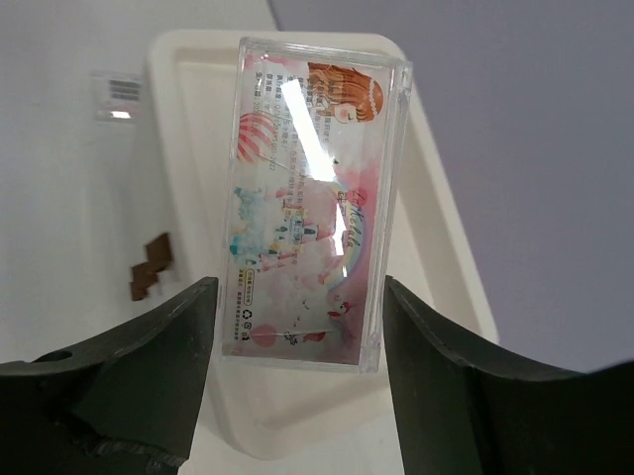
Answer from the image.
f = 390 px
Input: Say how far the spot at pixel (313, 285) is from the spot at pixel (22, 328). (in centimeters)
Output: About 35.5 cm
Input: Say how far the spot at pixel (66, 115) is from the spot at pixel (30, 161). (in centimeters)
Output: About 7.0 cm
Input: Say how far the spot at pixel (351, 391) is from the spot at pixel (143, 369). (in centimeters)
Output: About 17.9 cm
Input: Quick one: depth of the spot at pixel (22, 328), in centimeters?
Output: About 37.1 cm
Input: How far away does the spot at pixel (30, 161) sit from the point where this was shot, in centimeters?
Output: About 41.2 cm
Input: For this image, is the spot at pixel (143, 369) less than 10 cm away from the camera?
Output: Yes
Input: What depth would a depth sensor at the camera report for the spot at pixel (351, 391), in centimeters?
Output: About 24.0 cm
